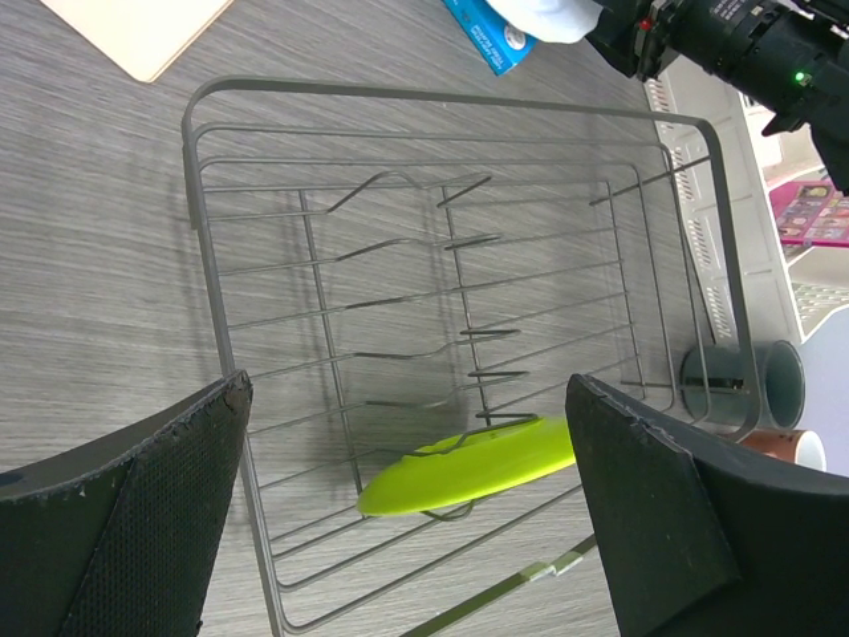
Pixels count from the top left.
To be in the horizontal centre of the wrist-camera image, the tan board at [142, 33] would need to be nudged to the right.
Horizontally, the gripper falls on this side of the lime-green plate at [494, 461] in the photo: left
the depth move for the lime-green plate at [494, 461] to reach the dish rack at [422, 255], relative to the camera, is farther
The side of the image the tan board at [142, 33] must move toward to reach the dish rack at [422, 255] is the right.
